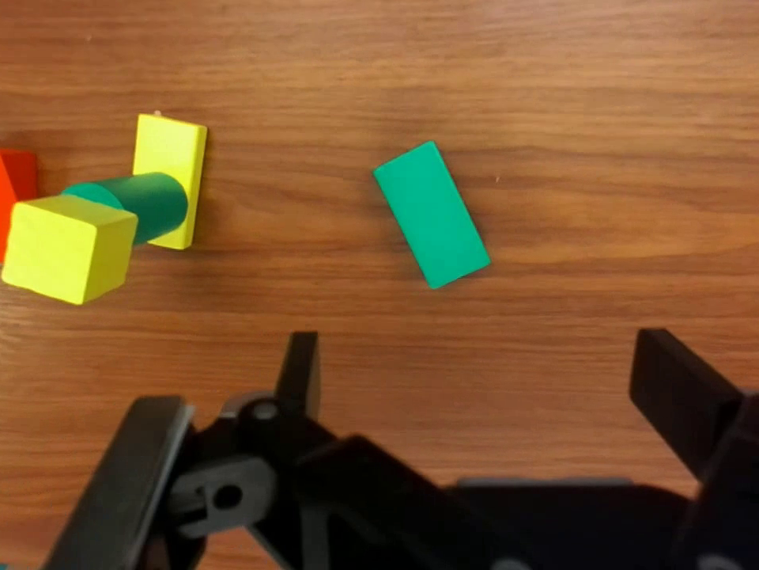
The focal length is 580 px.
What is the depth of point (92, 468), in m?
0.329
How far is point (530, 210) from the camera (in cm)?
27.4
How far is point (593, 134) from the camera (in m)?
0.264
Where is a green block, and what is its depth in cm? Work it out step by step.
Location: (414, 179)
Edges: (402, 155), (462, 276)
Size in the image = √((462 − 402)² + (276 − 155)²) = 135 px
True size ≈ 5.8 cm
Depth = focal length × true size / size in the image = 580 × 5.8 / 135 = 24.9 cm
